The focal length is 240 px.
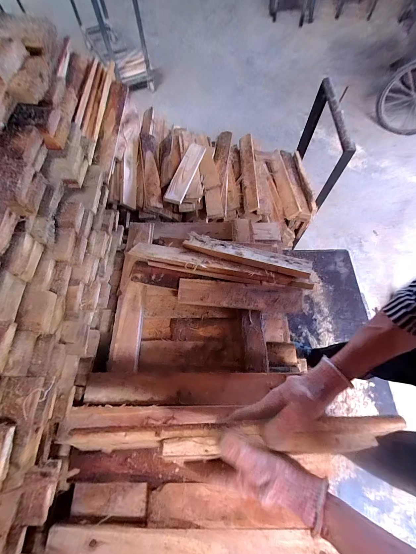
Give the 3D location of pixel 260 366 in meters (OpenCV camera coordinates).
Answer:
(0.130, 0.221, 0.584)

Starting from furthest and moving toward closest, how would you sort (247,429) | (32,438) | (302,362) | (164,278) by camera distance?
(302,362) → (164,278) → (32,438) → (247,429)

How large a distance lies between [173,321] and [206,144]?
32.05 inches

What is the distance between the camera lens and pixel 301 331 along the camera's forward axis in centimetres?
106.6

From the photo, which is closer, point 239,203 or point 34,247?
point 34,247

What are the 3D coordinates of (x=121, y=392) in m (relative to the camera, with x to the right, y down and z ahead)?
(-0.190, 0.254, 0.519)

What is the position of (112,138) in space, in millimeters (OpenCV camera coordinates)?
(-356, -519, 883)

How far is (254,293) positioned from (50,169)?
492mm

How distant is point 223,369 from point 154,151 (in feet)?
3.017

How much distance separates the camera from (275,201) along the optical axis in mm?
1101

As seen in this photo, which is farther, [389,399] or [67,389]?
[389,399]

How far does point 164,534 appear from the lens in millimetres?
410

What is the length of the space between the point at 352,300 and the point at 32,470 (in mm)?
1230

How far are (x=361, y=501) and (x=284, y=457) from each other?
883 mm

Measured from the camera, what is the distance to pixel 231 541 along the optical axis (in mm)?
406

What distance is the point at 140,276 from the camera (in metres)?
0.637

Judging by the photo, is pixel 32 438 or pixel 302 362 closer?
pixel 32 438

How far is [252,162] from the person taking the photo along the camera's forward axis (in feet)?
3.766

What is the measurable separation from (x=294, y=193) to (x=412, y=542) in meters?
1.331

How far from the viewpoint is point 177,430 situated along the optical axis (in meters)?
0.333

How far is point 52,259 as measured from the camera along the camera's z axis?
41.9 centimetres

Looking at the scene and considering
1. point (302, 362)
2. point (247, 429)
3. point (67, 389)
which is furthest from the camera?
point (302, 362)

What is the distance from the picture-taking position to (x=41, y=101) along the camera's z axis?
34.8 cm
